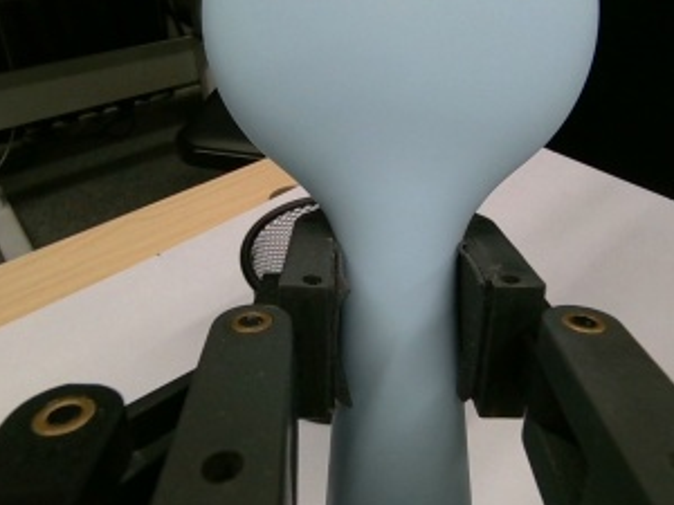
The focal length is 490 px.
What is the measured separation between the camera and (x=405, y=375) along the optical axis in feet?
0.291

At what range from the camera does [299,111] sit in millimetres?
87

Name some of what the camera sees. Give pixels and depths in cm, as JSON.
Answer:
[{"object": "hairbrush", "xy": [403, 147], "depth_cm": 8.5}]

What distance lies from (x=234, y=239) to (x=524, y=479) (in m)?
0.273

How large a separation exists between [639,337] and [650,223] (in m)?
0.155

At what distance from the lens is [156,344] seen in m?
0.325

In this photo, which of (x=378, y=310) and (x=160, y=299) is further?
(x=160, y=299)

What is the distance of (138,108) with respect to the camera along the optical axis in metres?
2.107

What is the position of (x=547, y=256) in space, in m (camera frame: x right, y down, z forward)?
(0.172, 0.004, 0.391)

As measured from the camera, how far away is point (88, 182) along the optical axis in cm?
167.6

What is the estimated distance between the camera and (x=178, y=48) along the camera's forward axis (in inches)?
65.37

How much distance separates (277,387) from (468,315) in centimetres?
4.3

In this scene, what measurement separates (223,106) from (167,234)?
2.534 feet

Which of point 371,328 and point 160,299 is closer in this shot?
point 371,328

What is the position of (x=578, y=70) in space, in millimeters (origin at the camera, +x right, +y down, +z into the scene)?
(40, -30, 79)

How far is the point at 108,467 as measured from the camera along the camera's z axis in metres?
0.058

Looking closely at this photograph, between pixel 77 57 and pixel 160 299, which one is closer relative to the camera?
pixel 160 299

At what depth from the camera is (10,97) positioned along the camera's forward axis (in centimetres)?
142.8
